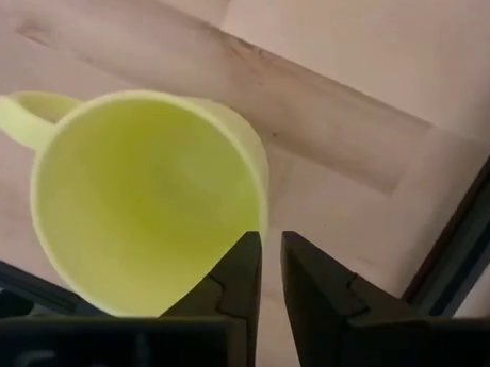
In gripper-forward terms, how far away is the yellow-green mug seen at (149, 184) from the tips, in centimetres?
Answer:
The along-axis distance from the fingertips to the yellow-green mug seen at (149, 184) works out to 7.7 centimetres.
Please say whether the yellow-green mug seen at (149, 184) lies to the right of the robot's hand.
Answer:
No
